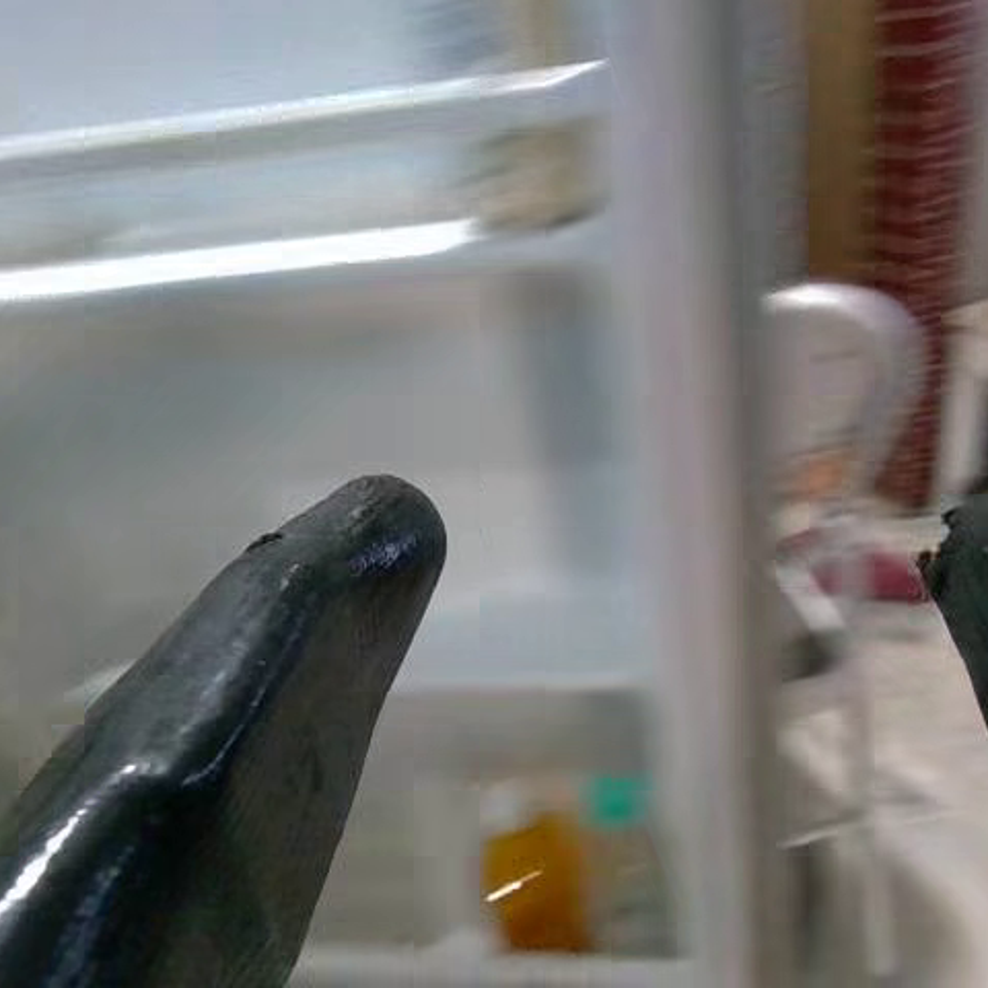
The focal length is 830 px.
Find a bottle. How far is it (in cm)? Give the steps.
Pixel: (532, 865)
Edges: (482, 866), (581, 866)
Span in pixels = 581 − 482 = 99 px
True span ≈ 5.7 cm
Depth = focal length × true span / span in pixels = 830 × 5.7 / 99 = 47.8 cm
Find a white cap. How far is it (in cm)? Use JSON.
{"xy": [503, 807], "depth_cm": 47.0}
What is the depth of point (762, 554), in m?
0.40
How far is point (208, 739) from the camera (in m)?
0.06
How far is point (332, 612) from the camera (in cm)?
7.3
